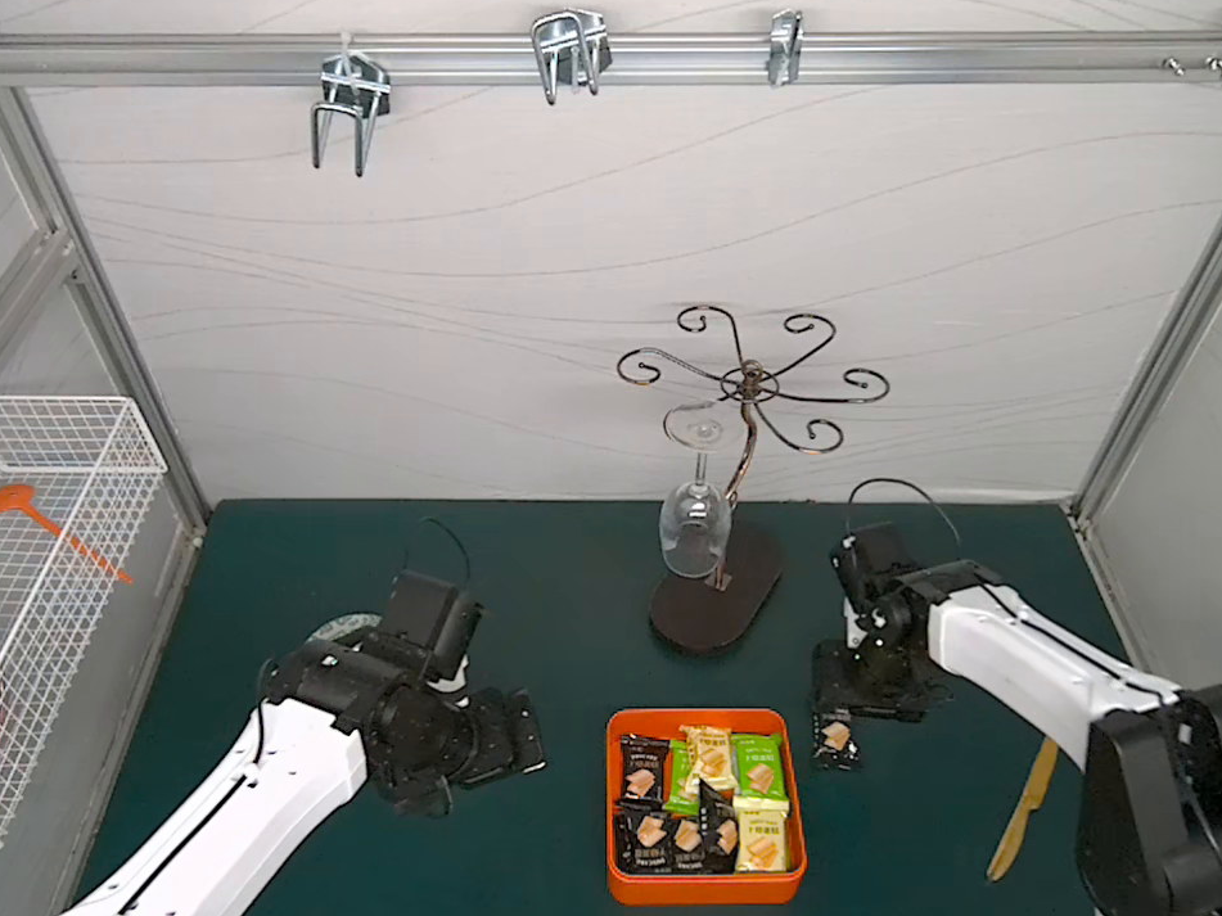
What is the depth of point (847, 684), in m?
0.875
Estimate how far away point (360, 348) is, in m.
1.082
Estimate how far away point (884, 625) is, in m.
0.730
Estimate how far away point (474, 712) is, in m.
0.732
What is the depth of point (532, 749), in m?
0.728
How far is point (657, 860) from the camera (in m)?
0.895
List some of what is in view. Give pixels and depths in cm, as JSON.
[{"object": "black cookie packet", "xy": [717, 807], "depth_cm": 92.1}, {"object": "metal glass holder stand", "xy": [753, 574], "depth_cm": 114.7}, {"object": "clear wine glass", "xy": [693, 532], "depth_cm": 94.1}, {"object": "orange spatula", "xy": [16, 499], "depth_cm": 79.2}, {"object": "green cookie packet", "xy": [757, 759], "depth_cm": 96.7}, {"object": "black cookie packet in box", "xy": [644, 835], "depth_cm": 90.6}]
